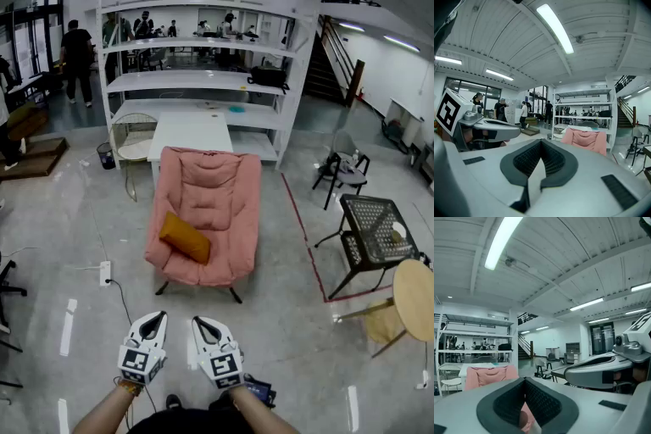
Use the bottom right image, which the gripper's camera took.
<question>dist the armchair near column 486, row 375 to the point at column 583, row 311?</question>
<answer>It's about 5.068 metres.</answer>
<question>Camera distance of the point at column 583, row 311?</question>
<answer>Roughly 4.651 metres.</answer>
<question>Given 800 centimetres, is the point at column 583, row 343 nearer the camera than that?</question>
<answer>Yes.</answer>
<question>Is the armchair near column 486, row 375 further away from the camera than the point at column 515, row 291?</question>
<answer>No.</answer>
